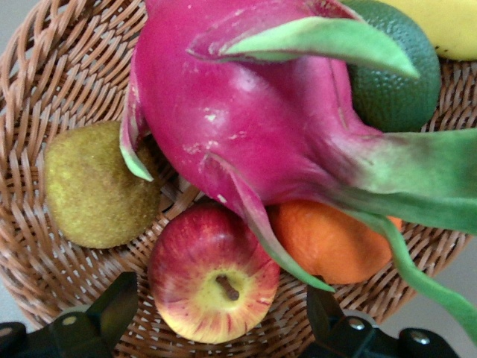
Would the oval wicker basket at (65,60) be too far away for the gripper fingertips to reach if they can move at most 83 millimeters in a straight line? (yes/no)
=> yes
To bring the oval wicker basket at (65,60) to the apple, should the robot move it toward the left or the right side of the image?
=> right
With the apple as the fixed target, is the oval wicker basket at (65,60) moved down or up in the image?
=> down
